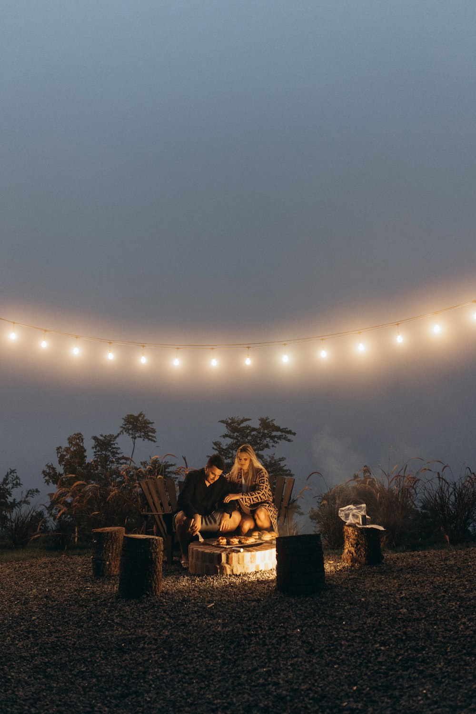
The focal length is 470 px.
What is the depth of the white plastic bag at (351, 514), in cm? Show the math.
Endpoints: (339, 517), (369, 517)
Actual size ≈ 27.4 cm
Size in the image = 369 - 339 = 30 px
Depth = focal length × actual size / size in the image = 470 × 27.4 / 30 = 429.3 cm
